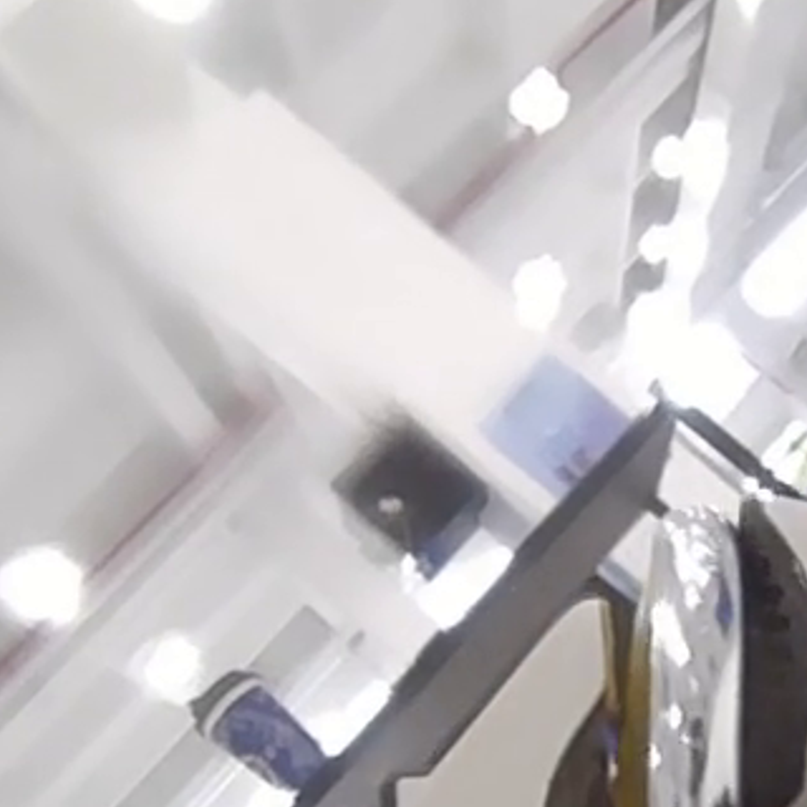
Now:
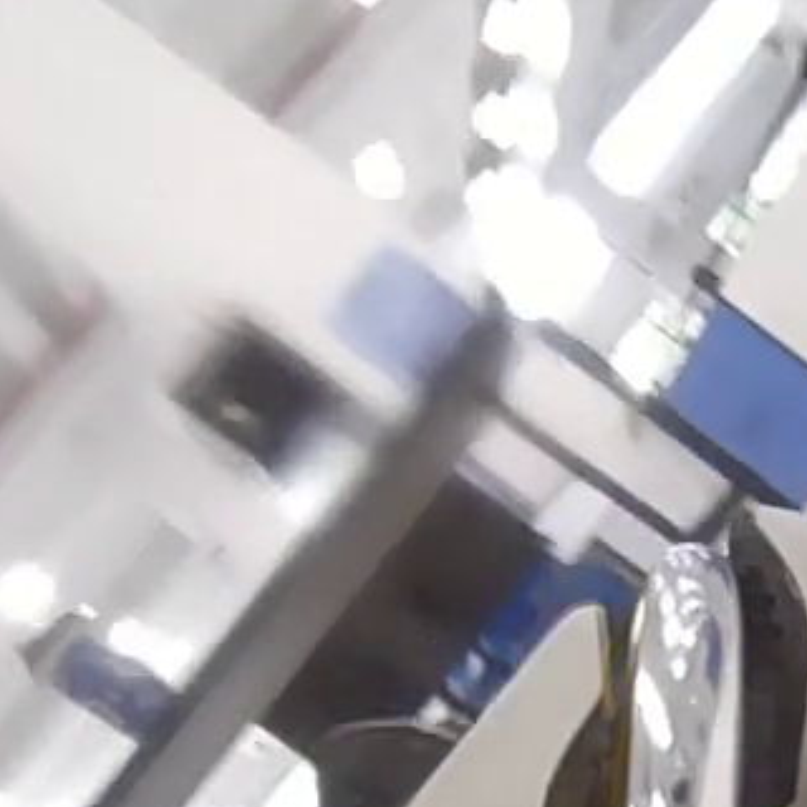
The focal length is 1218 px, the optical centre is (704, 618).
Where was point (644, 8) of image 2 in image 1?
[801, 142]
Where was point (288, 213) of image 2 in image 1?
[451, 322]
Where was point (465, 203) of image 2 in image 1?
[623, 319]
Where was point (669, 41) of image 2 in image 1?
out of view
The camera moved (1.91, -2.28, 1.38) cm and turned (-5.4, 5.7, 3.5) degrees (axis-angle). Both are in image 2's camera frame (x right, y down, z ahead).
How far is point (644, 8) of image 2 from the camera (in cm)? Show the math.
In image 1: (801, 142)
Lens distortion: small
Corrected for the turn = (801, 142) rotated by (5.4, -5.7, -3.5) degrees = (647, 4)
Parallax in y = 4 - 8 = -4 px, too small to triangulate
Estimated depth ≈ 638.9 cm
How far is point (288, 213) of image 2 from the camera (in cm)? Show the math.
In image 1: (451, 322)
Lens distortion: small
Corrected for the turn = (451, 322) rotated by (5.4, -5.7, -3.5) degrees = (290, 208)
Parallax in y = 208 - 213 = -5 px, too small to triangulate
Estimated depth ≈ 354.9 cm
